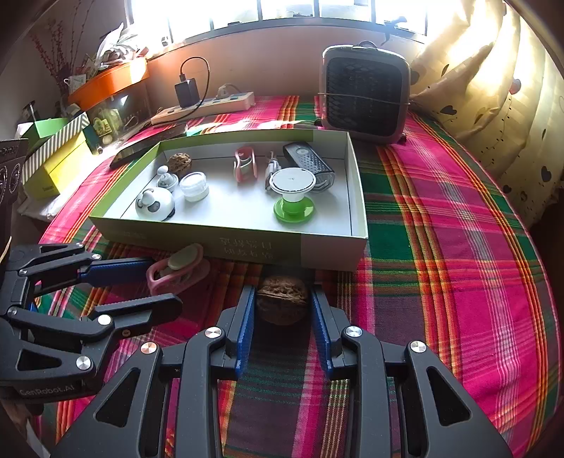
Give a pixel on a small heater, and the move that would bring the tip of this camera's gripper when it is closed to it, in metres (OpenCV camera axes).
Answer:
[365,93], offset (0.101, -0.208, 0.076)

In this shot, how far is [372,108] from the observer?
0.705 feet

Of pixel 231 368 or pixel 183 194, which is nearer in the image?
pixel 231 368

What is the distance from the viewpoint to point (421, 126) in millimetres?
323

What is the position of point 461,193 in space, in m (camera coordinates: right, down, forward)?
(0.212, -0.050, 0.185)

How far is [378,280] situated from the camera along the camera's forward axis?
0.133 m

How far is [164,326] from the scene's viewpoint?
0.122 meters

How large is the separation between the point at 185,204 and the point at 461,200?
11.68 inches

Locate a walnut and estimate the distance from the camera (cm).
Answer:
(281, 303), 10.9 cm

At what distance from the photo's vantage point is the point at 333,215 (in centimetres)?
17.1

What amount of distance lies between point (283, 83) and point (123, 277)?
1.806ft

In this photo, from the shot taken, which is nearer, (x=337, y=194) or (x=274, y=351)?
(x=274, y=351)

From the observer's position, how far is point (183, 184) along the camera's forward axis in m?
0.189

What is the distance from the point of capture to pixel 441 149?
0.851 feet

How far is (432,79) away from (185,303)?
58.0 centimetres

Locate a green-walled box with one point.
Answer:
(357, 197)

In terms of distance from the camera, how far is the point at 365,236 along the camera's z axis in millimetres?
111

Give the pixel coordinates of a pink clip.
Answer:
(176, 270)

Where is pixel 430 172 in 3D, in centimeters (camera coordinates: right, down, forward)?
(18.4, -7.9, 21.3)

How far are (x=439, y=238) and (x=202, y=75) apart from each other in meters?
0.651

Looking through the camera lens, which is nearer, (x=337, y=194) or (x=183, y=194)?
(x=337, y=194)
